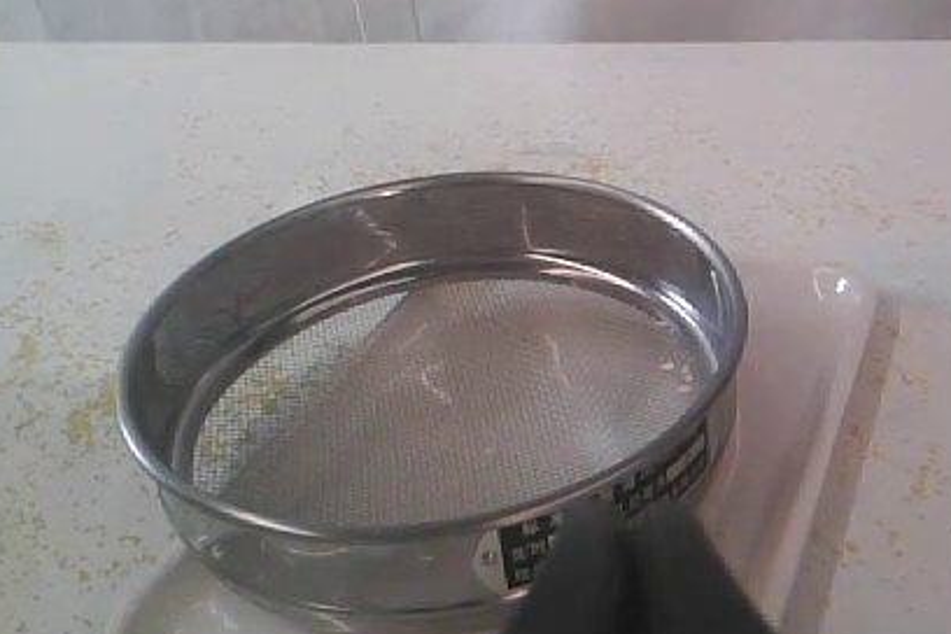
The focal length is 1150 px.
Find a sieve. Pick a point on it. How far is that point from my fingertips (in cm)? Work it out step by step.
Where the fingertips would meet: pixel (622, 609), depth ≈ 12.0 cm
Sieve: pixel (374, 397), depth ≈ 44.4 cm
Forward = object depth - fingertip depth = 44.4 - 12.0 = 32.4 cm
Right of the fingertips ≈ -9.2 cm
Down from the fingertips ≈ 0.9 cm
Straight-line distance = sqrt(forward^2 + right^2 + down^2) = sqrt(32.4^2 + (-9.2)^2 + 0.9^2) = 33.7 cm
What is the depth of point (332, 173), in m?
0.628
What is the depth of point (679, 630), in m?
0.089
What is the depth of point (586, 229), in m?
0.457
